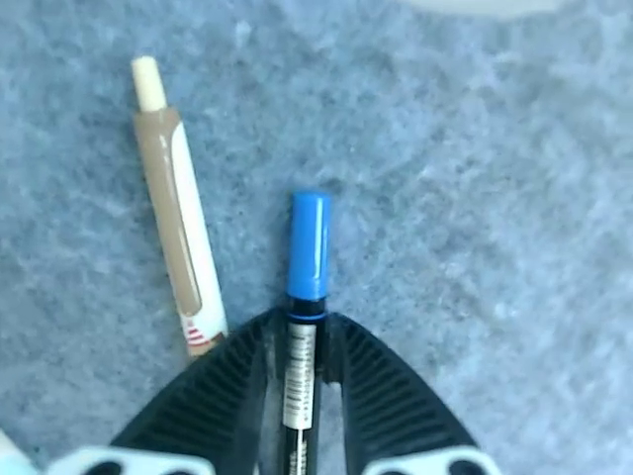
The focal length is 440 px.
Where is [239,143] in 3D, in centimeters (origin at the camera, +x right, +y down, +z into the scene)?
(-2.4, -2.5, 12.0)

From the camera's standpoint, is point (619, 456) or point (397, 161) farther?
point (619, 456)

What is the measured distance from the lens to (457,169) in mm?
123

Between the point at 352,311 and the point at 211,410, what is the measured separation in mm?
53

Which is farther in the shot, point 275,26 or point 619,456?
point 619,456

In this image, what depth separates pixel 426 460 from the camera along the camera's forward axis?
0.256ft

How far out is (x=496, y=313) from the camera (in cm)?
13.2

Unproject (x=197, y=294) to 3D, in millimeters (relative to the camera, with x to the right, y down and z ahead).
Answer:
(-35, 15, 120)

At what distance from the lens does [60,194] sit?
4.69 inches

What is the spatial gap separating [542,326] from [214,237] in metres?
0.100

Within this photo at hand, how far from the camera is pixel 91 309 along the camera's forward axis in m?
0.126

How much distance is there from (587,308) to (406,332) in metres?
0.054

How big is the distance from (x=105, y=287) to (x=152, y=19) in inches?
2.84

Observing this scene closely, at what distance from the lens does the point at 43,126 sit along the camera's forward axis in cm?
11.5

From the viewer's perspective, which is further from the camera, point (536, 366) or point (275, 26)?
point (536, 366)

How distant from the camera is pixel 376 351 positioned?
0.107m

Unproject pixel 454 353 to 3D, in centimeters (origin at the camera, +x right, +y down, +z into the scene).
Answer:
(3.8, 3.5, 13.5)

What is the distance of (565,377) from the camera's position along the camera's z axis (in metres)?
0.138

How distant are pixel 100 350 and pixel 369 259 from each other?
0.082 metres

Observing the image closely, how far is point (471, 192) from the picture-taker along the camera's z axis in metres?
0.125

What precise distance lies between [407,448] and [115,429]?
0.320 feet
